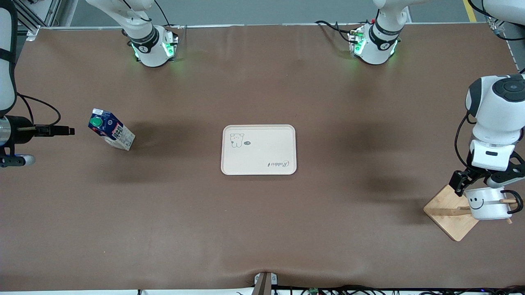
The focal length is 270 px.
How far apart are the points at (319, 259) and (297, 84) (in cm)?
74.2
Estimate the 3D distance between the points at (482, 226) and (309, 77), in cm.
89.3
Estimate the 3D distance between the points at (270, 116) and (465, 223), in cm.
84.6
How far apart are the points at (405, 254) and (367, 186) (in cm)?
26.8
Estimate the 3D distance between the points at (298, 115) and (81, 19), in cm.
242.3
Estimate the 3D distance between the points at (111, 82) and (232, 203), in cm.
81.2
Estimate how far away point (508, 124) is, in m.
0.585
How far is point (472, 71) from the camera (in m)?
1.253
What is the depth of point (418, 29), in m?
1.338
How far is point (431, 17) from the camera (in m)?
2.388
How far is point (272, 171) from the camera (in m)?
1.090
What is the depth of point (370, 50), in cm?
120.8
